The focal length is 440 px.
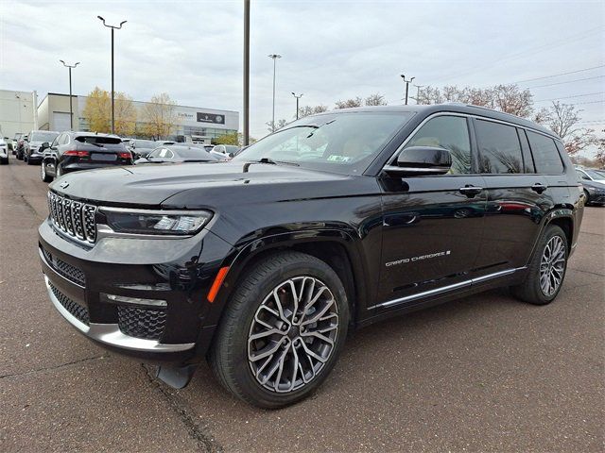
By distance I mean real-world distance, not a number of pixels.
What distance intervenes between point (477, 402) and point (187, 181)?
2.08m

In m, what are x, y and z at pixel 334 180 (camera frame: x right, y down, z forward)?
(0.19, -0.27, 2.63)

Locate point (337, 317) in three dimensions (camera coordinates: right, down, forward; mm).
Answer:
(201, 531, 2582)

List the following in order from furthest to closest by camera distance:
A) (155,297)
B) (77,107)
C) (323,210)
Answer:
(77,107) > (323,210) > (155,297)

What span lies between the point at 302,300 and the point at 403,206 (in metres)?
0.93

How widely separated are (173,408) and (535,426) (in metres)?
1.96

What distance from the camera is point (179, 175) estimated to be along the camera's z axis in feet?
8.29

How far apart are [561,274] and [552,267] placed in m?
0.21

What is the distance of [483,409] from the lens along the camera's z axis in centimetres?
253

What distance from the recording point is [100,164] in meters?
11.0

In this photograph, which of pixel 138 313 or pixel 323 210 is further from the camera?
pixel 323 210

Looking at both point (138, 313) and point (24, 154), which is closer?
point (138, 313)

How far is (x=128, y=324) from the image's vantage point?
2.12 meters

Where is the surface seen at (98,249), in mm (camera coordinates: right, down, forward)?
(-980, 111, 2135)

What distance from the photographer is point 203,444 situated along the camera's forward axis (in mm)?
2141

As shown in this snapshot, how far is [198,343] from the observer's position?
2.12 m

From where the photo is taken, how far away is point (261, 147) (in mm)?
3910

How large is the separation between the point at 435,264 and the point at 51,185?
8.79 feet

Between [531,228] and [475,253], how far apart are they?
0.95m

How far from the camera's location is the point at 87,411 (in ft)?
7.68

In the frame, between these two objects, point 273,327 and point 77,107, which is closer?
point 273,327

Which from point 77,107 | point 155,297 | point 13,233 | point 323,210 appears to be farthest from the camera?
point 77,107

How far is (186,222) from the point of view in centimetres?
208
